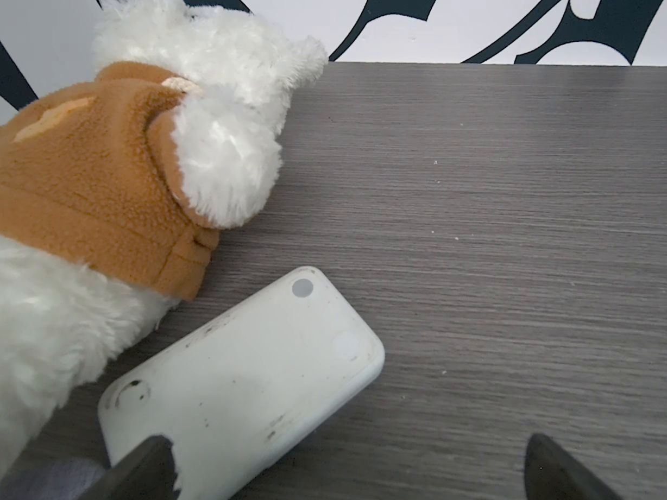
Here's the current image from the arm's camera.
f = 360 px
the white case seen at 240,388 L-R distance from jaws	40 millimetres left
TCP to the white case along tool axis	46 millimetres
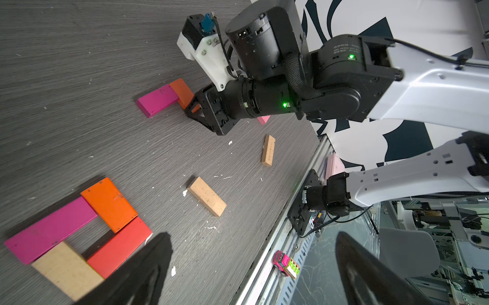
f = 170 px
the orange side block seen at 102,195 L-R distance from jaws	179 millimetres left
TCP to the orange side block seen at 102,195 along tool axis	98 millimetres
